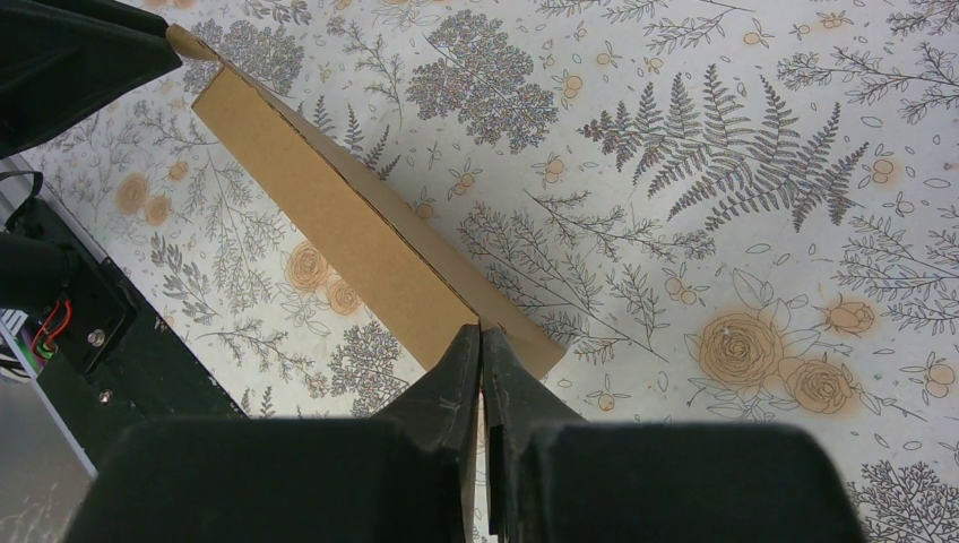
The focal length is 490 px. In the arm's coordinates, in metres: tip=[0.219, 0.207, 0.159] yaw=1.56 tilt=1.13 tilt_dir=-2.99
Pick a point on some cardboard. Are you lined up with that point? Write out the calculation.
Cardboard: at (414, 279)
Where the gripper would land if lowered straight down: (566, 363)
Gap right in the picture ≈ -0.033 m
Gap up in the picture ≈ 0.024 m
Picture right, in the arm's axes = (cos(yaw), sin(yaw)) = (cos(1.56), sin(1.56)) = (0.011, 1.000)
Picture up, in the arm's axes = (-sin(yaw), cos(yaw)) = (-1.000, 0.011)
Move = gap right * picture right + gap up * picture up = -0.033 * (0.011, 1.000) + 0.024 * (-1.000, 0.011) = (-0.024, -0.033) m
Target = tip + move = (0.219, 0.207) + (-0.024, -0.033) = (0.195, 0.174) m
Distance to move = sqrt((-0.024)^2 + (-0.033)^2) = 0.041 m
Lined up (within 0.02 m)? 0.041 >= 0.02, so no
